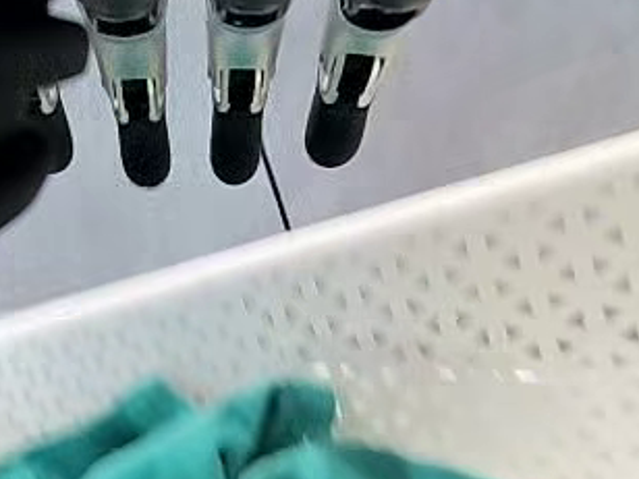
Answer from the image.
Between pixel <368, 229> and pixel <28, 388>, how far is it, in centimetres? Reply in plain English.
The Euclidean distance from pixel <28, 388> to pixel <368, 229> measures 16.1 cm.
camera to pixel <368, 229> distance pls
[centimetres] Reply in plain English.
The range from the camera to pixel <368, 229> is 26.0 cm.
Determine whether pixel <517, 477> is positioned at a distance of less than 71 cm from the camera. Yes or no?
yes
Tell me the distance between the camera and pixel <131, 79>. [centimetres] Reply in plain English.
Pixel <131, 79> is at a depth of 16.2 cm.
How far does the camera sit from pixel <28, 388>, in centimetres? Reply in plain English.
The camera sees pixel <28, 388> at a depth of 26.9 cm.
What distance is pixel <25, 171> from the camera at, in centimetres? Reply in plain English.
Looking through the camera, pixel <25, 171> is about 6.7 cm away.
Compute the depth of pixel <378, 328> in camera coordinates. [centimetres] Reply in plain English.
The distance between the camera and pixel <378, 328> comes out to 27.7 cm.
